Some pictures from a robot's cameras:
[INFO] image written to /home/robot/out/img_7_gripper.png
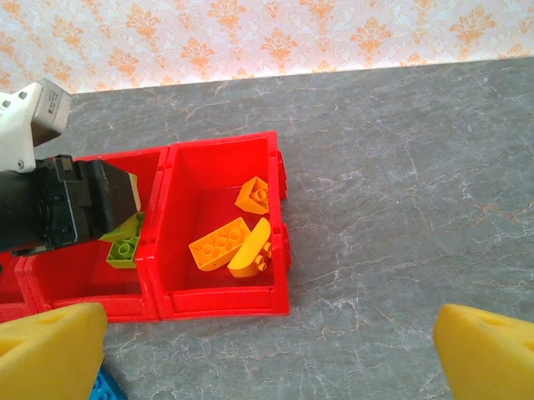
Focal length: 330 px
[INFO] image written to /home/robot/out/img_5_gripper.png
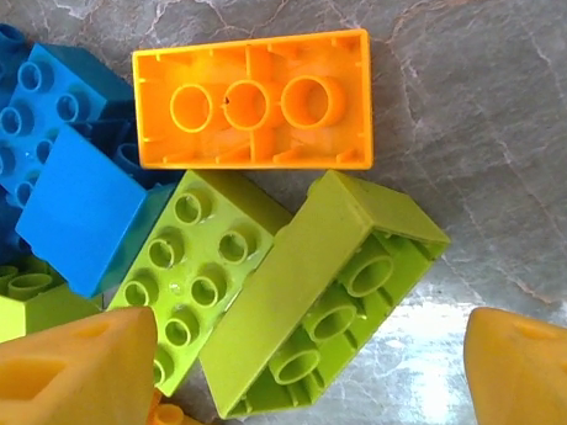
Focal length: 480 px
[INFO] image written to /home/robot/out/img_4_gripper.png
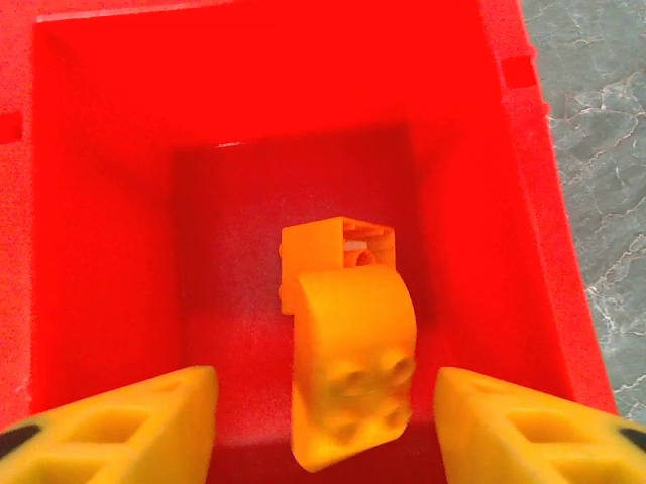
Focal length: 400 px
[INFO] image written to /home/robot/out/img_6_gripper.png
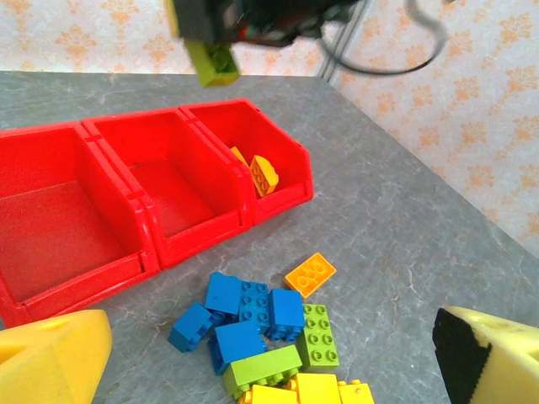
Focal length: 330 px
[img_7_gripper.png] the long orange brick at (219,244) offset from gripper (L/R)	Left 0.05 metres.
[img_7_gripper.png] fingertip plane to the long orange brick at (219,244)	0.22 metres.
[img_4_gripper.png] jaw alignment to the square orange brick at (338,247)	Right 0.00 metres; up 0.02 metres.
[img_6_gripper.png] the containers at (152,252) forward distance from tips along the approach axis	0.18 metres.
